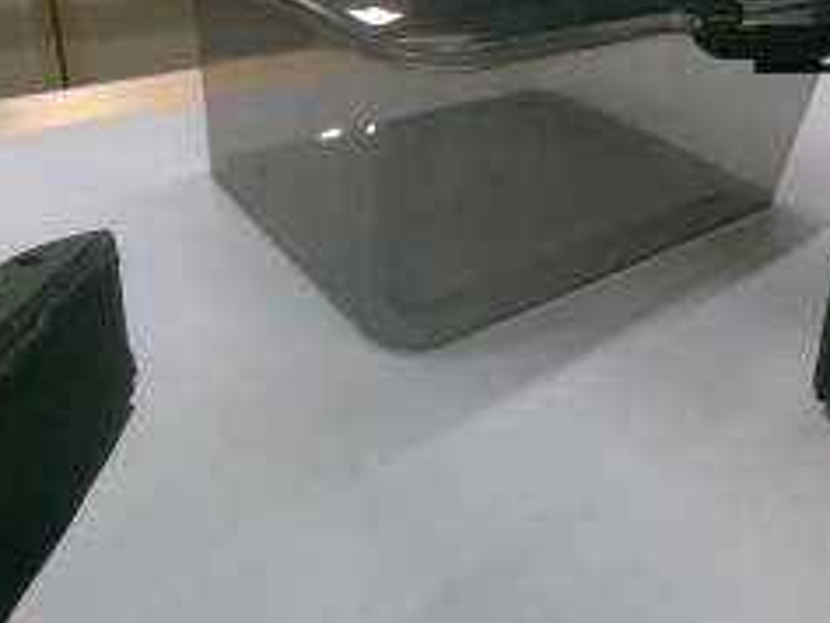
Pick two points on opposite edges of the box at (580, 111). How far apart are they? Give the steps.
True span: about 24.8 cm
Edge pixels: (213, 148), (809, 88)
Apparent span = sqrt((809 - 213)^2 + (148 - 88)^2) = 599 px
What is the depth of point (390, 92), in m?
0.209
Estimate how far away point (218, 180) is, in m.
0.338
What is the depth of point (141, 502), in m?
0.197
